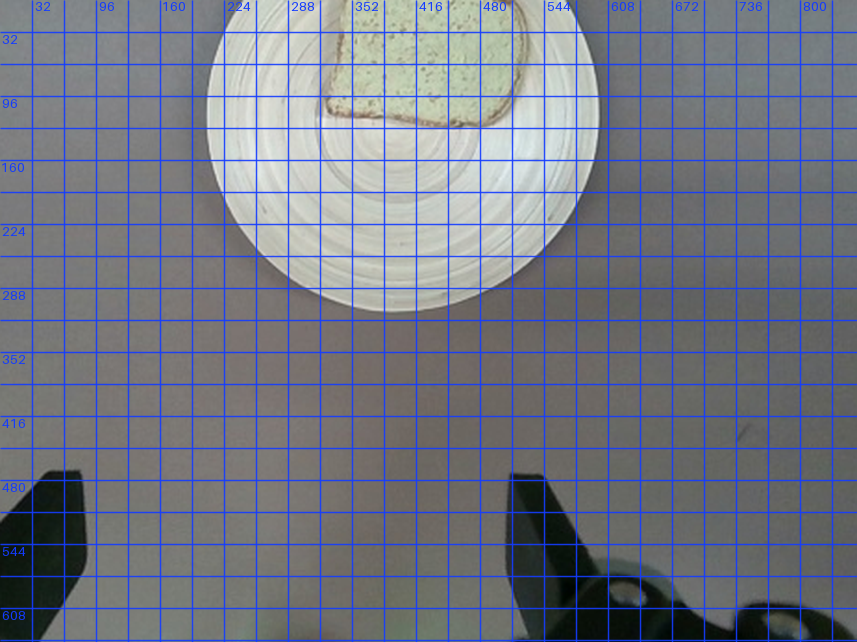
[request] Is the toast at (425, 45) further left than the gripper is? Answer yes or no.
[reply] no
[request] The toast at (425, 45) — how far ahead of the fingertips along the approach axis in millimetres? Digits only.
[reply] 399
